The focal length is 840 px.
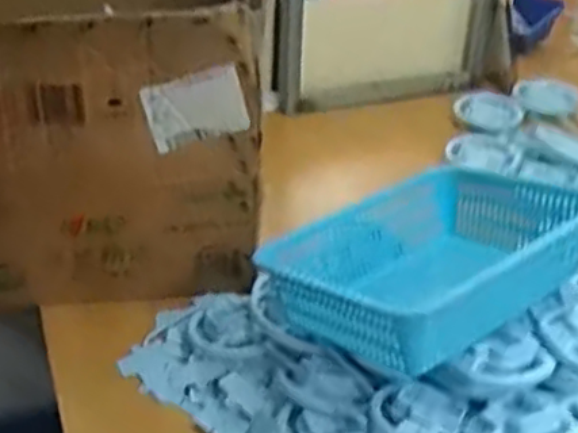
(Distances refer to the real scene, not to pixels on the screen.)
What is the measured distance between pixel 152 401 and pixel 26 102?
1.089ft

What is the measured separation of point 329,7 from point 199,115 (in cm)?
59.9

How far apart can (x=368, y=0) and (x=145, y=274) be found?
0.694 meters

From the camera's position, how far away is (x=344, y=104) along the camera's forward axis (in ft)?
4.946

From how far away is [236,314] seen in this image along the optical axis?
91.2 cm

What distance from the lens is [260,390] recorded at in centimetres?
85.4

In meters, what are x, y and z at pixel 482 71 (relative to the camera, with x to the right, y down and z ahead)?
(0.343, -0.257, 1.554)

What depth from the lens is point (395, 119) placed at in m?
1.535

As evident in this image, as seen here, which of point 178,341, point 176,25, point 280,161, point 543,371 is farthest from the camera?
point 280,161

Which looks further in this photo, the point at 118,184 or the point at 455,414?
the point at 118,184

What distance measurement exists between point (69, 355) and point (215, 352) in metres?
0.166

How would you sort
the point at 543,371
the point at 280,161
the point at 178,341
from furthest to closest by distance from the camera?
the point at 280,161
the point at 178,341
the point at 543,371

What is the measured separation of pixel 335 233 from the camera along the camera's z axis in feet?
2.974

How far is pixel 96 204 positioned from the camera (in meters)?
0.930

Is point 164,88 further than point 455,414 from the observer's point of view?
Yes

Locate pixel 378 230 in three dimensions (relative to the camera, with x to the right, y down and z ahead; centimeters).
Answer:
(9.8, 1.7, 93.8)

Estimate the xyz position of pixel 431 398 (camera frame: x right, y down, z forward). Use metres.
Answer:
(0.131, 0.168, 0.776)

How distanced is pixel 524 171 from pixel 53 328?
28.67 inches

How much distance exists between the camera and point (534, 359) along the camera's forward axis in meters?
0.763

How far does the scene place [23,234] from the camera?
3.071 feet

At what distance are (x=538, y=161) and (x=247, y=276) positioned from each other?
52.3 cm

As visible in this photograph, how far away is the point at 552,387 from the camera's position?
2.475ft

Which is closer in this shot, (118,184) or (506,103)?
(118,184)
